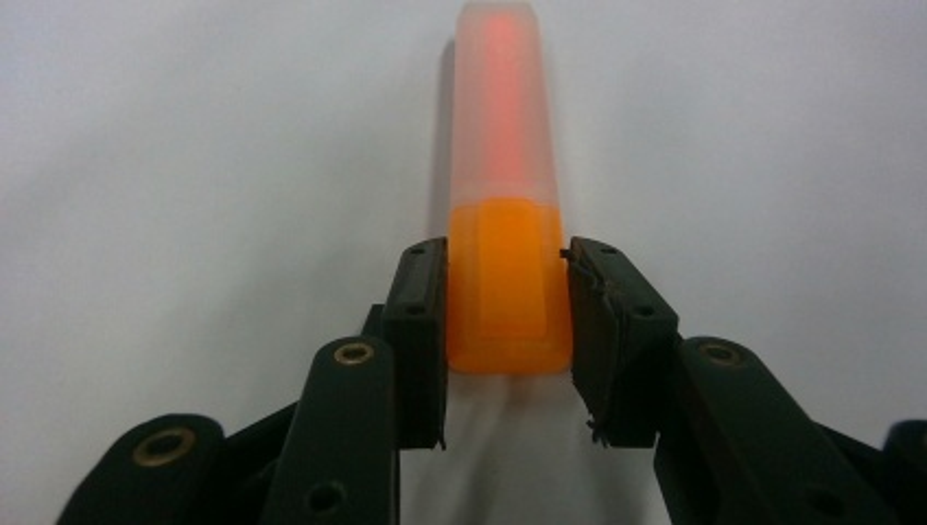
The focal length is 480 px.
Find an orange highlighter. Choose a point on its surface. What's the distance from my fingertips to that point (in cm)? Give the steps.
Where the fingertips would meet: at (503, 294), depth ≈ 11.4 cm
Orange highlighter: at (510, 333), depth ≈ 8.2 cm
Forward = object depth − fingertip depth = 8.2 − 11.4 = -3.2 cm
Right of the fingertips ≈ -0.2 cm
Down from the fingertips ≈ 0.5 cm
Distance = √(forward² + right² + down²) = √((-3.2)² + (-0.2)² + 0.5²) = 3.2 cm
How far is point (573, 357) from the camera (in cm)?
8.7
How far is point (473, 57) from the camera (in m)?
0.122
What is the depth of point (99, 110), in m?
0.143
